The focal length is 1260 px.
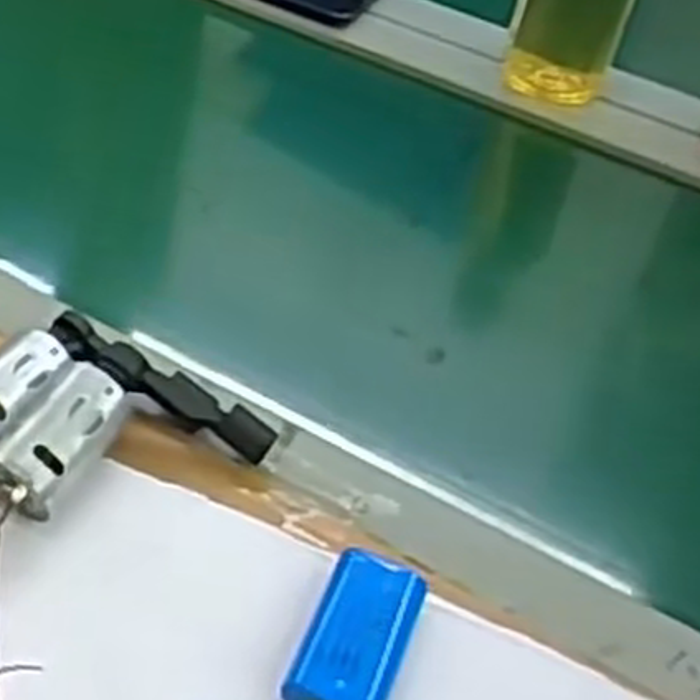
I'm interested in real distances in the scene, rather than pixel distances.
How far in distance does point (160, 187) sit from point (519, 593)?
0.911m

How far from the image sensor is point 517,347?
1531 millimetres

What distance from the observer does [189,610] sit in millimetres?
495

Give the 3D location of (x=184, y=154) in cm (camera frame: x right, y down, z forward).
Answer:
(-19.0, -22.5, 143.0)

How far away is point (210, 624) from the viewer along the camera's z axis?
492 millimetres

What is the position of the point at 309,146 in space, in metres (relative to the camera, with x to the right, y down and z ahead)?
(-0.043, -0.218, 1.340)

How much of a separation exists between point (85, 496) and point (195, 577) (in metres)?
0.055

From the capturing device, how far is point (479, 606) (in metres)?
0.516

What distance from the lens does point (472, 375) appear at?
1.609 meters

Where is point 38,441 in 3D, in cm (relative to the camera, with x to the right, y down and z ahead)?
(-12.3, 3.6, 49.4)

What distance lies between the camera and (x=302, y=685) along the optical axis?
46.6 cm

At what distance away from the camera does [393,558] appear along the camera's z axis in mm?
522

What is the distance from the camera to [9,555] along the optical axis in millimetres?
486

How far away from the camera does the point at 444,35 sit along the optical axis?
819mm
